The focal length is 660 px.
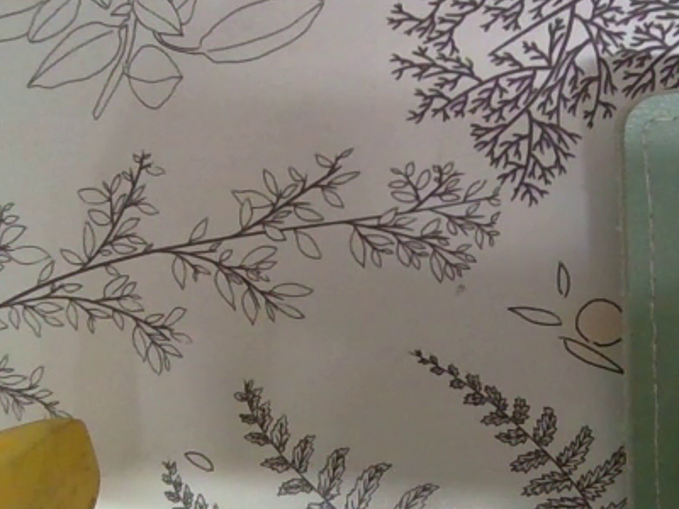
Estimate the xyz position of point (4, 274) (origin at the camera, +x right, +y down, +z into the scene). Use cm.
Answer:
(-5.6, 0.3, 11.7)

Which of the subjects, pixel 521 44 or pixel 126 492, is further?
pixel 126 492

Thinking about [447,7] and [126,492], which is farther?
[126,492]

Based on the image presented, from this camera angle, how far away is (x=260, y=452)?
0.111 meters

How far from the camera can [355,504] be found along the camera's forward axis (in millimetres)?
109

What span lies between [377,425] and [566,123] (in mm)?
55

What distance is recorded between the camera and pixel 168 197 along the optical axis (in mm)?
108

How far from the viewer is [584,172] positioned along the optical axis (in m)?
0.093

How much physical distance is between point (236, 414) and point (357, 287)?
29 millimetres

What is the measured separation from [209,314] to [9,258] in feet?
0.119

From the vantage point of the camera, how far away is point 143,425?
11.5 cm

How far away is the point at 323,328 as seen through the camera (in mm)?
106

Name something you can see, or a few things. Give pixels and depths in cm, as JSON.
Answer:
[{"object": "card holder", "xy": [674, 304], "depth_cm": 9.0}]

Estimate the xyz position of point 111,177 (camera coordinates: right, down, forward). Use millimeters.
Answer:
(-37, -13, 110)

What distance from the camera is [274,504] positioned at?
0.367 ft

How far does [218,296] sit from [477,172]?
4.6 centimetres

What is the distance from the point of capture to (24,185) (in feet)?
0.374
